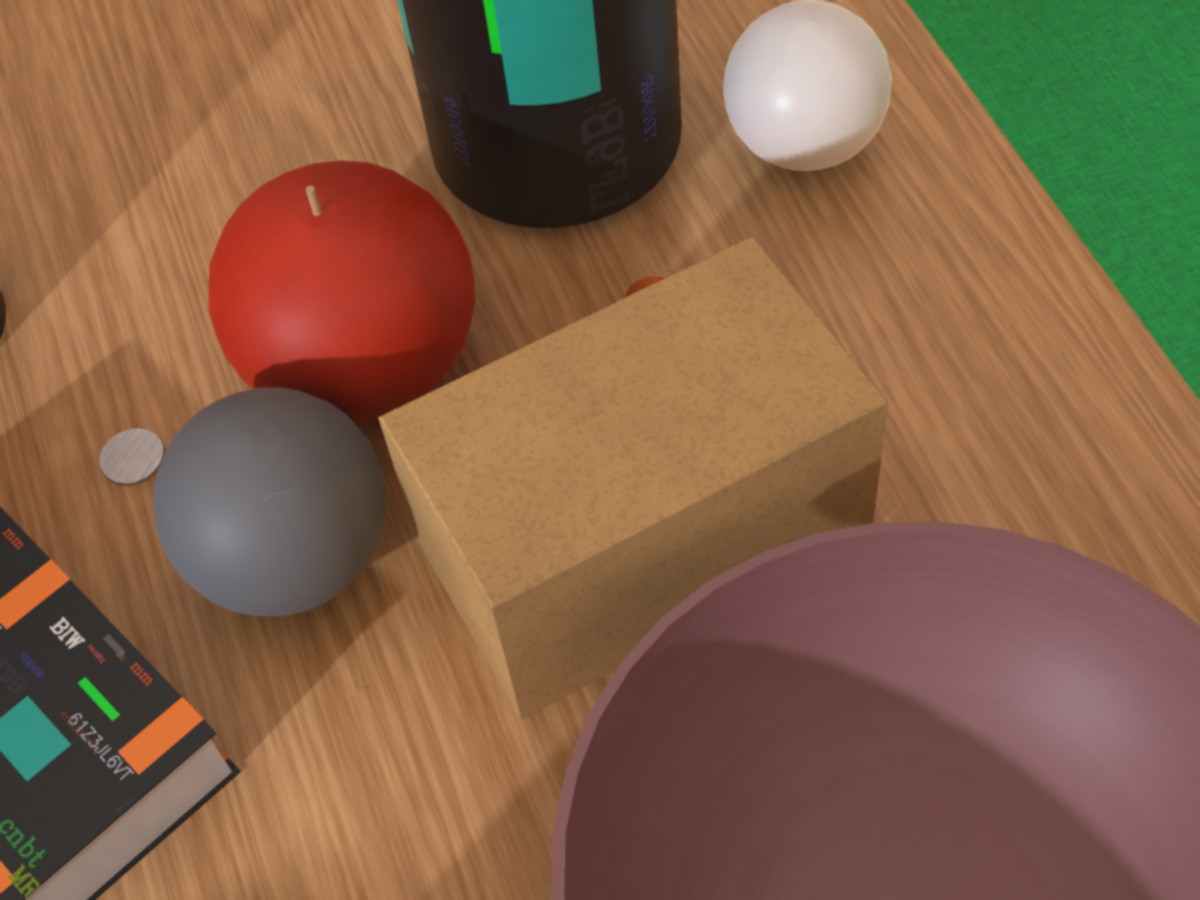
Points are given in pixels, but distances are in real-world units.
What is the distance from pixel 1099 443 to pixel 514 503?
7.67 inches

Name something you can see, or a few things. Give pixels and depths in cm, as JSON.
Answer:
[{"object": "ball", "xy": [269, 502], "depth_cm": 46.4}, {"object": "coin", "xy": [131, 457], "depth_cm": 54.7}]

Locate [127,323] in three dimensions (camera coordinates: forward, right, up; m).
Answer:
(0.580, -0.161, 0.043)

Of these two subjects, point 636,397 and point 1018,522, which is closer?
point 636,397

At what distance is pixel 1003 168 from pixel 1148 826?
24.5 centimetres

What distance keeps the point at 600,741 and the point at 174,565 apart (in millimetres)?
140

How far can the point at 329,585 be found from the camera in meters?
0.483

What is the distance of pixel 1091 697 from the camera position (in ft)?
1.487

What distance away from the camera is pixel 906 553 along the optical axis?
452mm

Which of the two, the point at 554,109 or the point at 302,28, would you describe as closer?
the point at 554,109

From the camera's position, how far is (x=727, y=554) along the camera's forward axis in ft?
1.562

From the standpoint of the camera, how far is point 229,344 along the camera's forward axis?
512 mm

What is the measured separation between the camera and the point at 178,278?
58.9 centimetres

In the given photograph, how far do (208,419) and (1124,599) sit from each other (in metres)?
0.252

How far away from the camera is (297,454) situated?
1.539 ft

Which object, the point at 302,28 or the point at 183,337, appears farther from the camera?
the point at 302,28

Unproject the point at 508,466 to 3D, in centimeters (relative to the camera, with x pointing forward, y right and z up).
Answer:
(45.3, -2.4, -0.4)

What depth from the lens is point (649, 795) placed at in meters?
0.444
